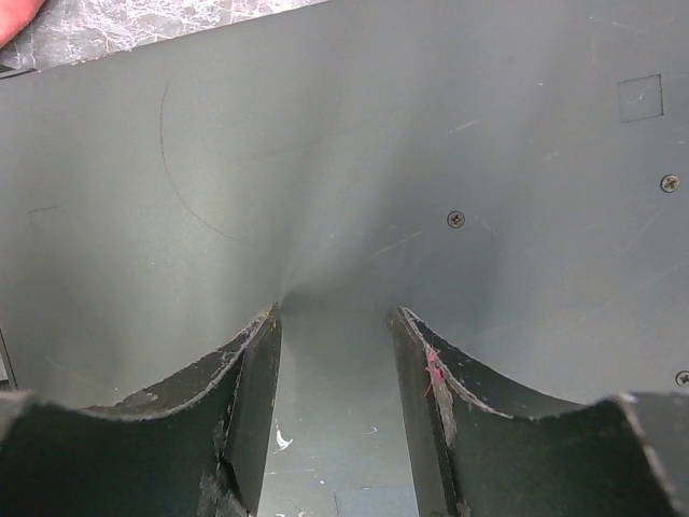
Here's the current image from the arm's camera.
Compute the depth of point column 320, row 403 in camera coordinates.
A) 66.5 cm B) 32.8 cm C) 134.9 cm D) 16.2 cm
D

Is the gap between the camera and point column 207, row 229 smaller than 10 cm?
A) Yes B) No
B

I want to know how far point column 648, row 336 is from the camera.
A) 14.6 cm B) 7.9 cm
A

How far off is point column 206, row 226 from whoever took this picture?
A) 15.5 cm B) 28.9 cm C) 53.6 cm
A

